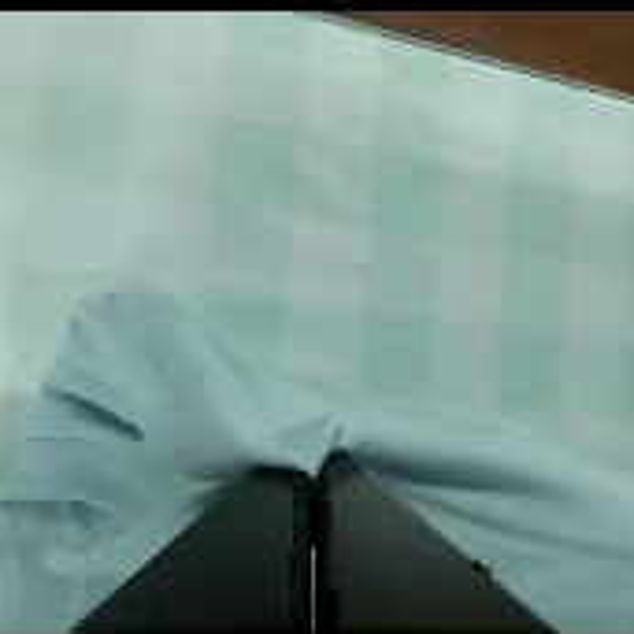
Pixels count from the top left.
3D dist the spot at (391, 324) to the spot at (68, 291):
14 cm
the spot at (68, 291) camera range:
35 cm
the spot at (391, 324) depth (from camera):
40 cm
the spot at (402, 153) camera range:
41 cm
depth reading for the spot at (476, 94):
43 cm
